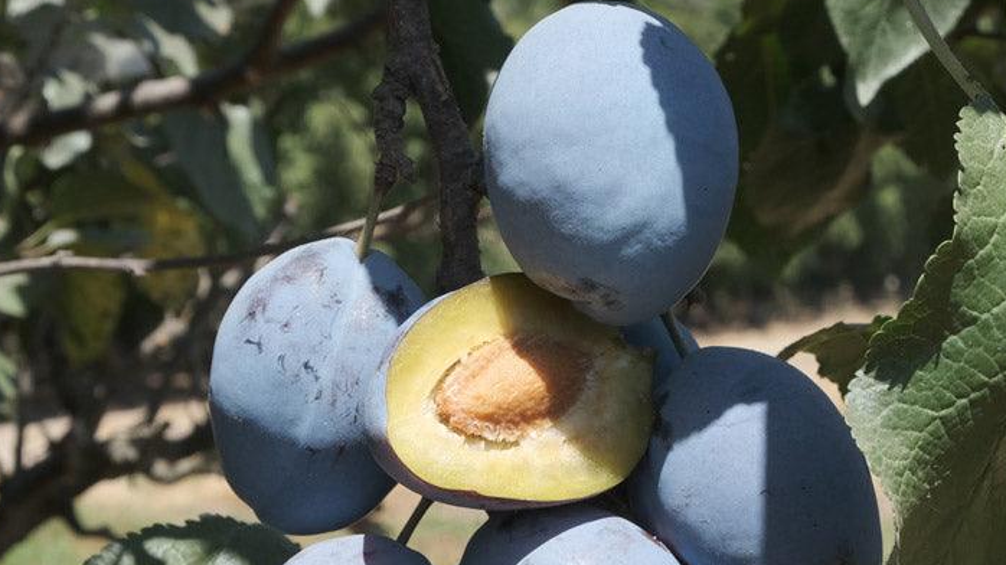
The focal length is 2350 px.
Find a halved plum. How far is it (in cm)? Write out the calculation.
Pixel: (508, 401)
Edges: (369, 398), (652, 404)
Apparent size = √((652 - 369)² + (404 - 398)²) = 283 px
Real size ≈ 4.7 cm
Depth = focal length × real size / apparent size = 2350 × 4.7 / 283 = 39.0 cm
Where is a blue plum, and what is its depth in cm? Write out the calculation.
Pixel: (610, 160)
Edges: (593, 5), (630, 322)
Apparent size = √((630 - 593)² + (322 - 5)²) = 319 px
Real size ≈ 5.1 cm
Depth = focal length × real size / apparent size = 2350 × 5.1 / 319 = 37.6 cm
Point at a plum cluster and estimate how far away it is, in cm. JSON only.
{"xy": [528, 450], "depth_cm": 38.4}
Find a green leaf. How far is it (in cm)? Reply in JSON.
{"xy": [969, 411], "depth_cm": 36.5}
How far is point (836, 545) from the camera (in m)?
0.386
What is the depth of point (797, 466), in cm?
38.5
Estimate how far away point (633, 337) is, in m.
0.407
